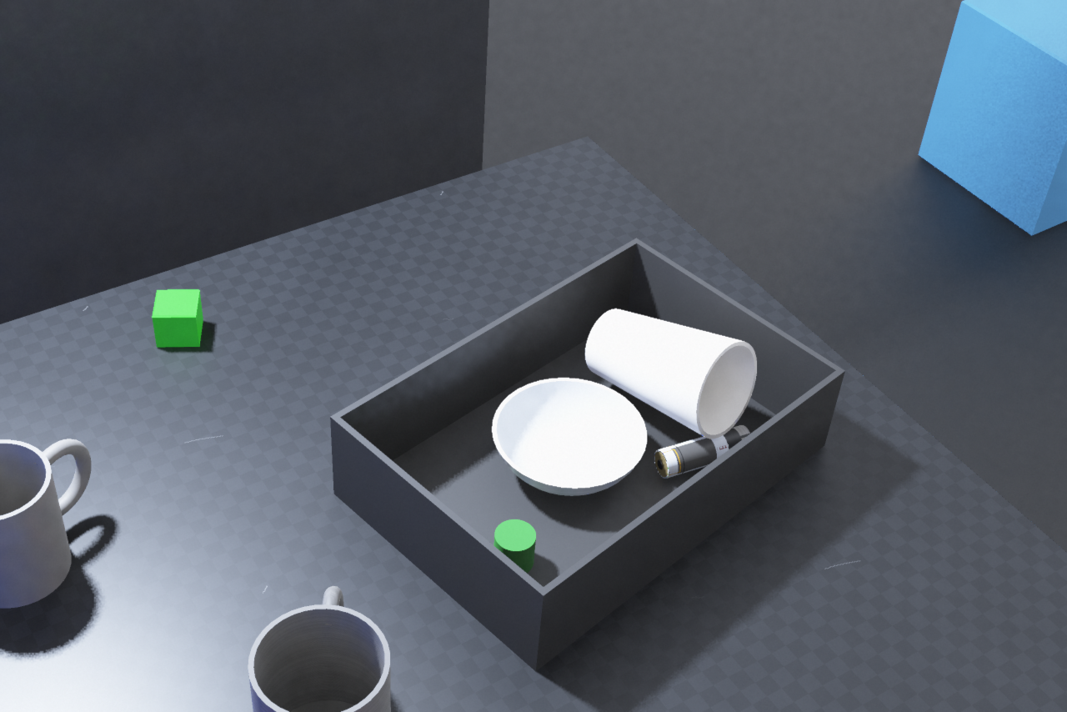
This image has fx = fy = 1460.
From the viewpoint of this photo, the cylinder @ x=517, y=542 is 95.0 centimetres away.
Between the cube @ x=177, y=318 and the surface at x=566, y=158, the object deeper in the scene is the surface at x=566, y=158.
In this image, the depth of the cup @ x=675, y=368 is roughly 101.3 centimetres.
